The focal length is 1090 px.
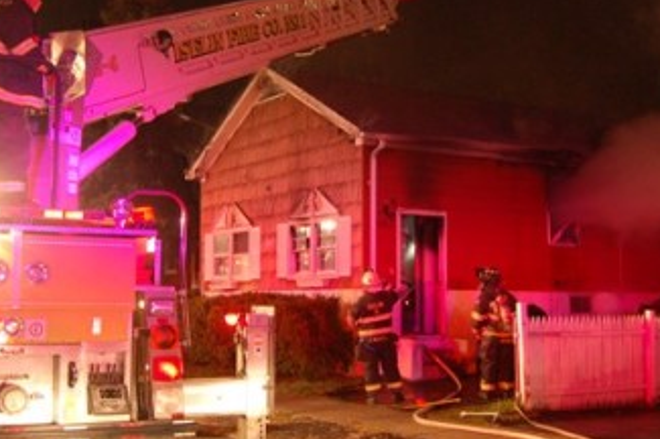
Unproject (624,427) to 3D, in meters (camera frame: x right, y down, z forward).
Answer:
(2.95, 2.08, 10.90)

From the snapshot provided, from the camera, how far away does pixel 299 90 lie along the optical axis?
19314mm

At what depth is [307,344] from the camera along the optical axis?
52.3 feet

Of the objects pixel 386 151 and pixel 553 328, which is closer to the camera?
pixel 553 328

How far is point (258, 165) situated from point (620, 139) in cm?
699

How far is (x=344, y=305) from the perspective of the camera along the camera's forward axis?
55.9 feet

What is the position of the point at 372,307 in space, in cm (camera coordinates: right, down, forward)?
(51, 105, 1297)

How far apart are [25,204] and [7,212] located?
69cm

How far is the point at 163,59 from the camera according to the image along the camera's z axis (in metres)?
10.2

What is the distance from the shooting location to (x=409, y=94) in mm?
20947

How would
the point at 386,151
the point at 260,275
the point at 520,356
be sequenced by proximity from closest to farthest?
1. the point at 520,356
2. the point at 386,151
3. the point at 260,275

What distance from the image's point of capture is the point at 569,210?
18.9m

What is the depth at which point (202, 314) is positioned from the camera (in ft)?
59.8

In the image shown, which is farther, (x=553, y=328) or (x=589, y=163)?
(x=589, y=163)

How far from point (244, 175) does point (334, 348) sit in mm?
6333

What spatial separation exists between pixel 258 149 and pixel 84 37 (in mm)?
11807

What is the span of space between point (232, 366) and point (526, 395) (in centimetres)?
681

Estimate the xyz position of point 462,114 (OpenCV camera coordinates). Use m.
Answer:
(2.44, -1.94, 20.06)

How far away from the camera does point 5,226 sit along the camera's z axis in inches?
297

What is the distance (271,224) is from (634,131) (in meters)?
6.93

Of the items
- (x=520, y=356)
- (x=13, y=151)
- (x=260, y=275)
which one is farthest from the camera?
(x=260, y=275)

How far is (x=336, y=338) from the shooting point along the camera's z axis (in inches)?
645

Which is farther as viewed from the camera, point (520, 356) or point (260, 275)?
point (260, 275)
